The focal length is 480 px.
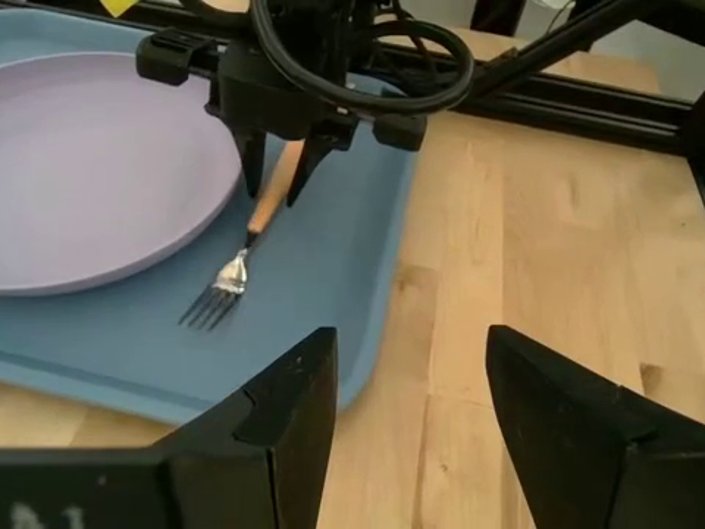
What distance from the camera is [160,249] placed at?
29.4cm

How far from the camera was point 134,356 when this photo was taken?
11.22 inches

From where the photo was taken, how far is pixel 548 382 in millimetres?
74

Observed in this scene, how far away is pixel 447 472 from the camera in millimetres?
258

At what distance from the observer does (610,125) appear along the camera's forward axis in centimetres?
44.4

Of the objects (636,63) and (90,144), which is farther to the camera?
(636,63)

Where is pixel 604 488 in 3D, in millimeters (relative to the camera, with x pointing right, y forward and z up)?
(33, 60, -29)

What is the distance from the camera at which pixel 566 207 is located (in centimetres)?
39.2

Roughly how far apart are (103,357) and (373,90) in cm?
31.7

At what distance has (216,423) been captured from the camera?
0.06 m

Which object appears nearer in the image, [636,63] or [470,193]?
[470,193]

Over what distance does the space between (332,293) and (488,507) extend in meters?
0.16

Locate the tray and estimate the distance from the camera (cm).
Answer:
[335, 279], 32.7 cm

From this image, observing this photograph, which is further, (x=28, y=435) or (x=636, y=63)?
(x=636, y=63)

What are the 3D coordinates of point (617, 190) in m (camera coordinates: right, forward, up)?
(0.235, 0.412, 0.066)

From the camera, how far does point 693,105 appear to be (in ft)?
1.45

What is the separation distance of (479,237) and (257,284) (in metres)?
0.17

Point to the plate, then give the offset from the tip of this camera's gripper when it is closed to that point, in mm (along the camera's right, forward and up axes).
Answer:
(41, 162), offset (-249, 257, 97)
